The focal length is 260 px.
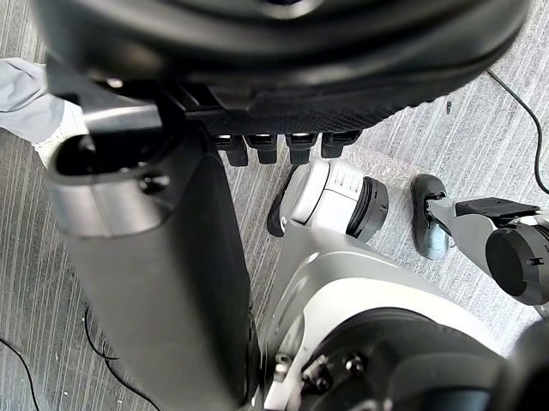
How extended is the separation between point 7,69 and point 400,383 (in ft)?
2.541

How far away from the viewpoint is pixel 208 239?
60mm

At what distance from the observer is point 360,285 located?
0.115m

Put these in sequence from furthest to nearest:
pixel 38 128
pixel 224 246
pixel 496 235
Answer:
pixel 38 128 → pixel 496 235 → pixel 224 246

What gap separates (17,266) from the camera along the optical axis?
763 millimetres

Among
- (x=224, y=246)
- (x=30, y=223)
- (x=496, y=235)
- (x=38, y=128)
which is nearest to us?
(x=224, y=246)

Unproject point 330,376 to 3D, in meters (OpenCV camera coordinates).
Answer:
(0.017, 0.056, 0.089)

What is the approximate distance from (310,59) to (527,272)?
358mm

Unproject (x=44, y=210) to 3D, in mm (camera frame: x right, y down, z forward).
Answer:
(-633, 0, 703)

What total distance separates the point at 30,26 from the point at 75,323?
0.803 m

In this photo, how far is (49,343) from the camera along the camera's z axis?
0.823m

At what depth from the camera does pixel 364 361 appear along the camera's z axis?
0.280 ft

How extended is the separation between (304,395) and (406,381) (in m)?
0.040

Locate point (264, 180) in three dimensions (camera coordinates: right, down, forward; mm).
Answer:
(-36, -72, 632)

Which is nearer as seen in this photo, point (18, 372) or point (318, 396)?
point (318, 396)

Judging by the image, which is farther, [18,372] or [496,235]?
[18,372]

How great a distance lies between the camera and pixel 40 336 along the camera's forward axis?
32.32 inches

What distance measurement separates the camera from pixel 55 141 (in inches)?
23.29

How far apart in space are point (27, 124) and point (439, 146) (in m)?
0.893

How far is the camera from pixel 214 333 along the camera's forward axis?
0.211 ft

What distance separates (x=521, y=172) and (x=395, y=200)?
28.2 centimetres

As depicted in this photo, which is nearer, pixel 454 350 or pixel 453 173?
pixel 454 350

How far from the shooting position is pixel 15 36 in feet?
2.003
